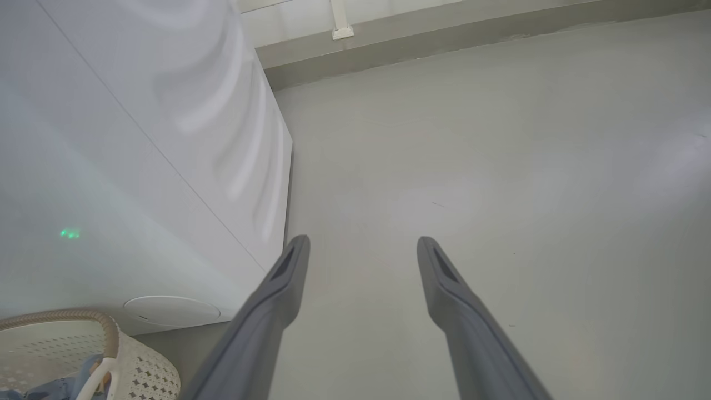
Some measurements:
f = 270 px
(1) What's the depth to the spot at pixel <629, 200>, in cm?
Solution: 44 cm
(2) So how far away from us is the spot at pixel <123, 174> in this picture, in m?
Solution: 0.19 m
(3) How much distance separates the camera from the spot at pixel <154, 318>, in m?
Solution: 0.34 m
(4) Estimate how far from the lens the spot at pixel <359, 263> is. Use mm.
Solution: 451 mm
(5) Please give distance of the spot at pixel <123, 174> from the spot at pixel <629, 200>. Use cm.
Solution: 68 cm
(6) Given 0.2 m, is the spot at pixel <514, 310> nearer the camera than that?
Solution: No
